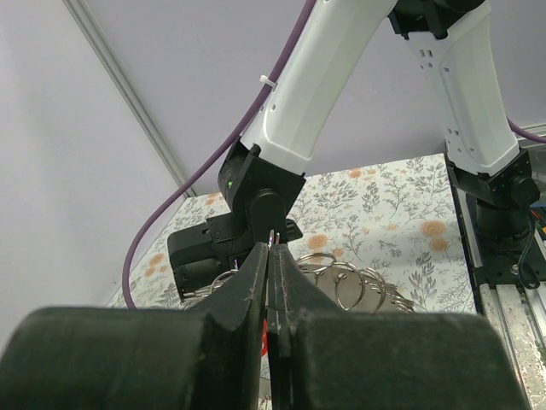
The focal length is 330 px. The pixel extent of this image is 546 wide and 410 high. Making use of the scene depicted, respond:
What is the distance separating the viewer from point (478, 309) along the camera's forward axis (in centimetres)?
42.7

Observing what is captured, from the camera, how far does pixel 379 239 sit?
0.578m

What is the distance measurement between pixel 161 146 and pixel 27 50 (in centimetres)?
36.5

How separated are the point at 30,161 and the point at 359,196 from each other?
663 millimetres

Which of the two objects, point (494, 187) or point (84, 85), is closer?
point (494, 187)

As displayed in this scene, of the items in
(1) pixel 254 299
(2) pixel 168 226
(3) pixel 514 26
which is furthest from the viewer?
(2) pixel 168 226

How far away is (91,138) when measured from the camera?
76.9 centimetres

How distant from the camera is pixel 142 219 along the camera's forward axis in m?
0.882

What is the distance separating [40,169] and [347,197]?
2.067ft

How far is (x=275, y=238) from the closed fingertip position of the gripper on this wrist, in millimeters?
154

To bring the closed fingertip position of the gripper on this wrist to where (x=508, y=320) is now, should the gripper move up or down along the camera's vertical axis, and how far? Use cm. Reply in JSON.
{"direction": "down", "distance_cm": 11.5}

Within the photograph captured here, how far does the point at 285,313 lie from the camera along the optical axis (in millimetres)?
72

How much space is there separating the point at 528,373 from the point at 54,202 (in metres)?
0.814

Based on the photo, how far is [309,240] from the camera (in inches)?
25.43

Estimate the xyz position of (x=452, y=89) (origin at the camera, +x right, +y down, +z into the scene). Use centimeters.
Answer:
(18.3, -12.4, 33.9)

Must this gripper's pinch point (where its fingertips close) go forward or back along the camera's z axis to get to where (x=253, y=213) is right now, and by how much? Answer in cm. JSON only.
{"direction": "forward", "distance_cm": 13.6}

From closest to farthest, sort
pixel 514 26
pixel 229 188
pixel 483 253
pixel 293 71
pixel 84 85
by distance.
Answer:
1. pixel 293 71
2. pixel 229 188
3. pixel 483 253
4. pixel 514 26
5. pixel 84 85

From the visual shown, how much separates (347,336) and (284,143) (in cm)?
26.5

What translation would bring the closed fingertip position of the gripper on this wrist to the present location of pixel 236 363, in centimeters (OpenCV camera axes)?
(-0.2, 0.5, -10.0)

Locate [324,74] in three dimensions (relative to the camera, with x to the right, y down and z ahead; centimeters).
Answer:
(4.1, -11.2, 27.5)

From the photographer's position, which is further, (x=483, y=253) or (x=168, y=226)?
(x=168, y=226)

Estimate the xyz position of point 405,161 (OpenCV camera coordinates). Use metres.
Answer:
(0.290, -0.106, 0.735)

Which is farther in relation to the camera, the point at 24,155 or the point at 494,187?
the point at 24,155

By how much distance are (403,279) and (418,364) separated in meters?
0.506

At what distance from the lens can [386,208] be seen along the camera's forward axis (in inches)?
25.01

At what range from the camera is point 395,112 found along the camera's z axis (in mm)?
746

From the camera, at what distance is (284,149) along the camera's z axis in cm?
28.7
